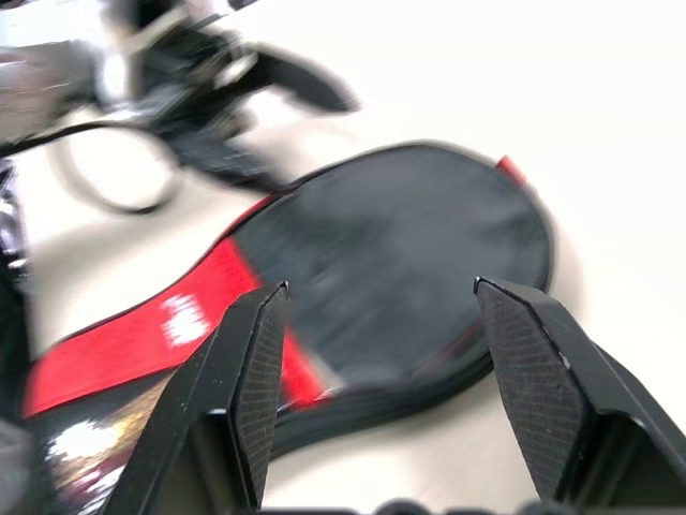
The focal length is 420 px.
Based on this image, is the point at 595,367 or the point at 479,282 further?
the point at 479,282

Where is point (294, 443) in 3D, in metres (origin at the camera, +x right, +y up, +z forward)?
(-0.019, -0.080, 0.181)

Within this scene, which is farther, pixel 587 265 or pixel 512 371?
pixel 587 265

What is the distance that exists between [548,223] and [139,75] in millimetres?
231

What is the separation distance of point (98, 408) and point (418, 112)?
0.282 m

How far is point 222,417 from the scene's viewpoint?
6.0 centimetres

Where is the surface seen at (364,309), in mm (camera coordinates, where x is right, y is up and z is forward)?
(14, -26, 212)

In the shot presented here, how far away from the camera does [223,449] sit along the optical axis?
63 millimetres

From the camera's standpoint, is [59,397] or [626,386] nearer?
[626,386]

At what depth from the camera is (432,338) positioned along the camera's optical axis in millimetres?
193

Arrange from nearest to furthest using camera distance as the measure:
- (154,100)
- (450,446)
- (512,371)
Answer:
(512,371), (450,446), (154,100)

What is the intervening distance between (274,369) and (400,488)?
0.371 ft

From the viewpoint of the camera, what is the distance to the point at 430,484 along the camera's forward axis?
163 mm

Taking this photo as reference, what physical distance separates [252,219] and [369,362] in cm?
12.3

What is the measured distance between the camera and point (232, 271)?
23.8 centimetres

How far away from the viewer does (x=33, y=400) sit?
0.216 meters

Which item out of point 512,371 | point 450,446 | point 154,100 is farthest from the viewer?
point 154,100

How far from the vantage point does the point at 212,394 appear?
63 millimetres

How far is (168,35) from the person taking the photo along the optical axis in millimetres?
230

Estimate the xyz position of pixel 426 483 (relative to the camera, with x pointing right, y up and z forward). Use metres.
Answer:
(0.035, -0.088, 0.163)

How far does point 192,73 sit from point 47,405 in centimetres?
19.0

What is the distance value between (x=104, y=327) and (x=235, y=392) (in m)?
0.209

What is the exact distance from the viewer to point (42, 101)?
249mm
